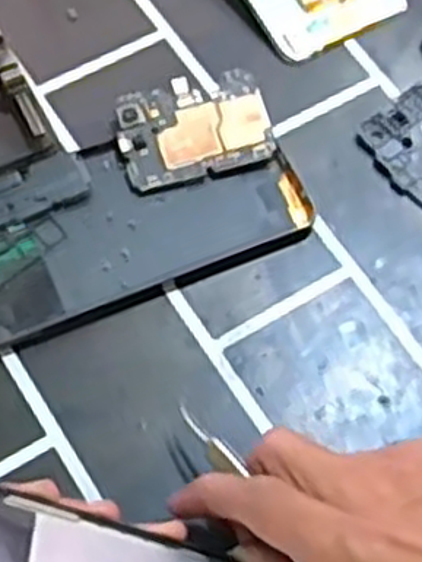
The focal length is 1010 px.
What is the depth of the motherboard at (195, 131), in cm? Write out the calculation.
Edge pixels: (116, 145), (266, 105)
Physical size: about 6.9 cm
Apparent size = sqrt((266 - 116)^2 + (145 - 105)^2) = 155 px
Distance = focal length * physical size / apparent size = 1010 * 6.9 / 155 = 45.0 cm
